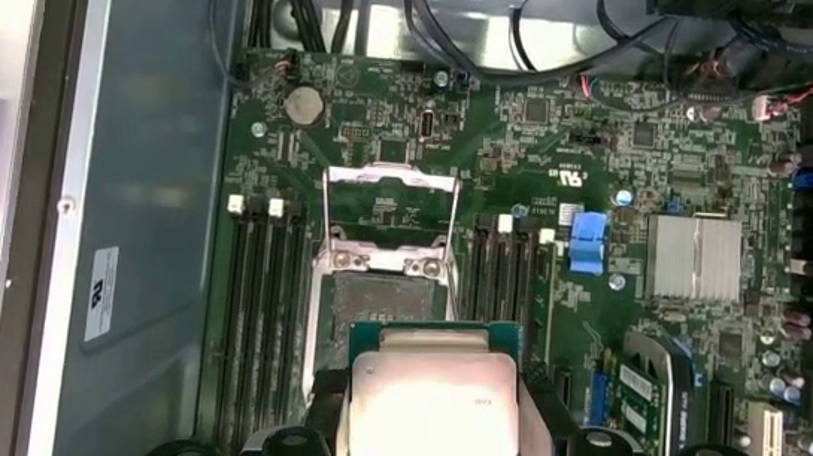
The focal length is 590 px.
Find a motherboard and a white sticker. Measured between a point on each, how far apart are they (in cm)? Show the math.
Motherboard: at (394, 191), depth ≈ 31.2 cm
White sticker: at (106, 258), depth ≈ 20.2 cm
Offset across the image ≈ 9.9 cm
Depth offset = 31.2 − 20.2 = 11.0 cm
Total distance = √(offset across the image² + depth offset²) = √(9.9² + 11.0²) = 14.8 cm
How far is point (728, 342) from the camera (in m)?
0.304
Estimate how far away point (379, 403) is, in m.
0.148
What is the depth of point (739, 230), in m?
0.300
